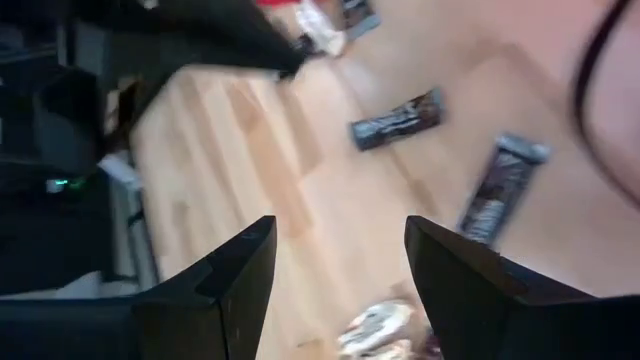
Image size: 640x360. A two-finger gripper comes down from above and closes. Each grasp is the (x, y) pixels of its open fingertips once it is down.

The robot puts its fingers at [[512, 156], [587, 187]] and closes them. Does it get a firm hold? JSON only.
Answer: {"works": false, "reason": "finger_hits_object"}

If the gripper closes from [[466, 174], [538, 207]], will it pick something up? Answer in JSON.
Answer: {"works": true}

